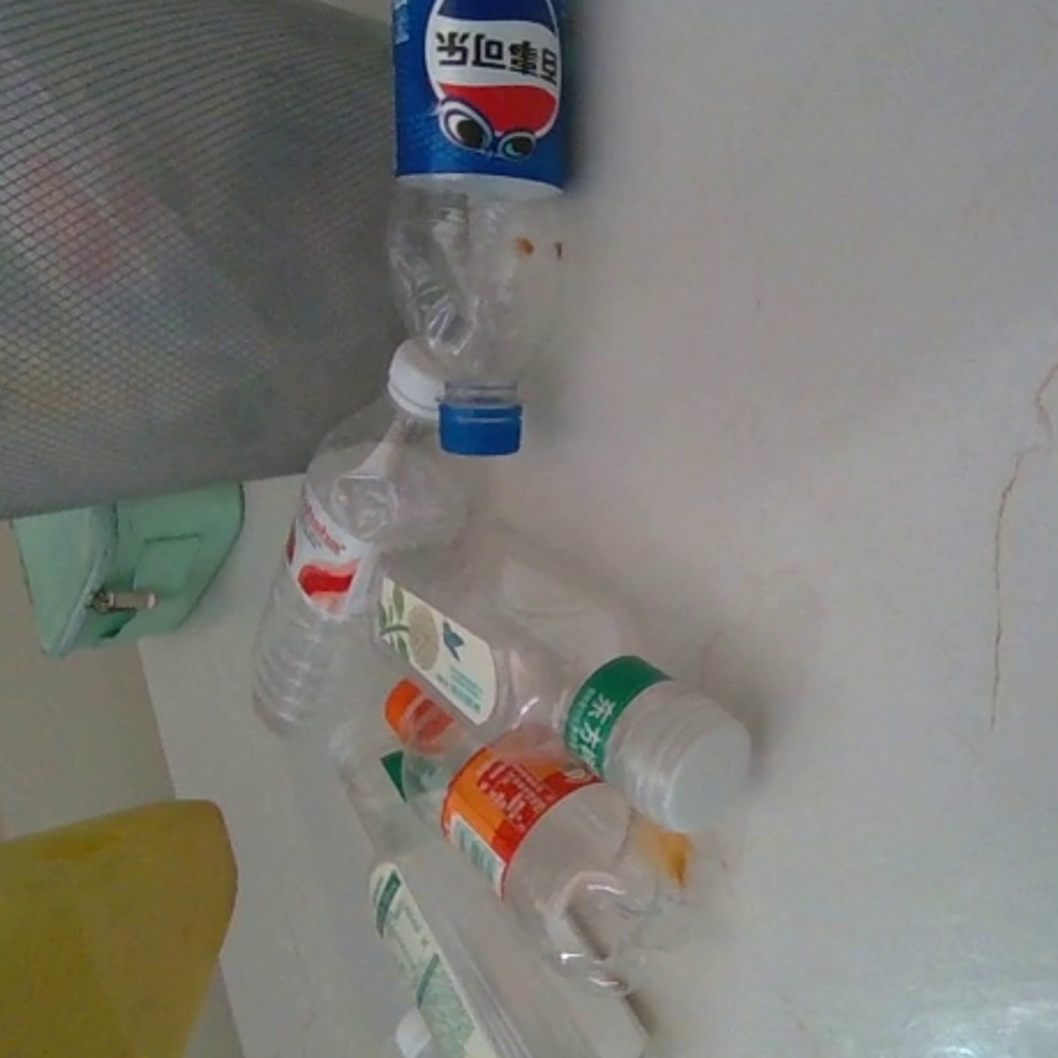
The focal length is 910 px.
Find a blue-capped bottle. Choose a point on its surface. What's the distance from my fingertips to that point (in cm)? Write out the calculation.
Where the fingertips would meet: pixel (673, 846), depth ≈ 9.4 cm
Blue-capped bottle: pixel (477, 31), depth ≈ 28.2 cm
Forward = object depth − fingertip depth = 28.2 − 9.4 = 18.8 cm
Right of the fingertips ≈ -5.9 cm
Down from the fingertips ≈ -18.7 cm
Straight-line distance = √(forward² + right² + down²) = √(18.8² + (-5.9)² + (-18.7)²) = 27.2 cm
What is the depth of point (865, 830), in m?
0.271
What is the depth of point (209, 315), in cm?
30.7
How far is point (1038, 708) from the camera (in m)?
0.228
